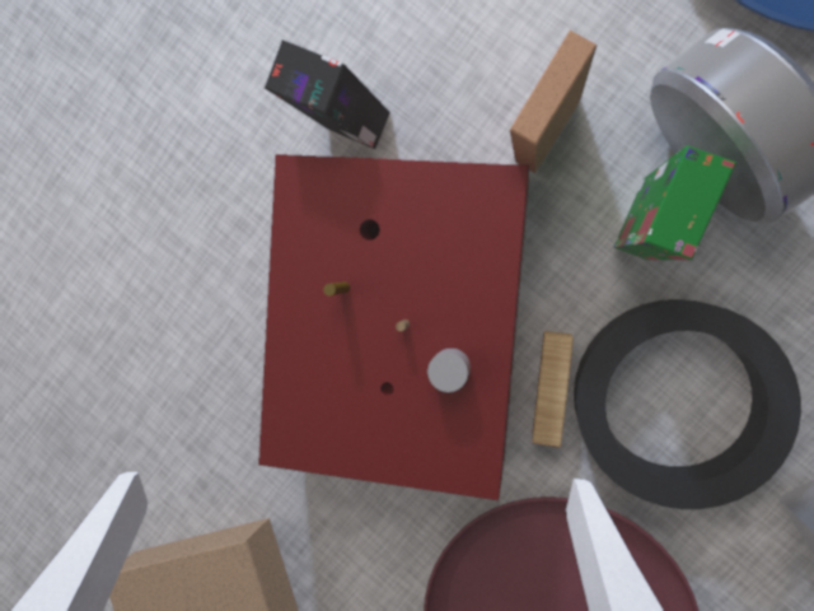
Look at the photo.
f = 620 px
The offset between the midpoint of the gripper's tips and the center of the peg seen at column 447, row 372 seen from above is 7 millimetres.
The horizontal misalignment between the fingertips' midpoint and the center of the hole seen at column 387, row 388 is 40 millimetres.
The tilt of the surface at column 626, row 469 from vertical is 89 degrees.
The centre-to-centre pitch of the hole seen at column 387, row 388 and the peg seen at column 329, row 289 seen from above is 53 millimetres.
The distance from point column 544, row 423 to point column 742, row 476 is 98 millimetres.
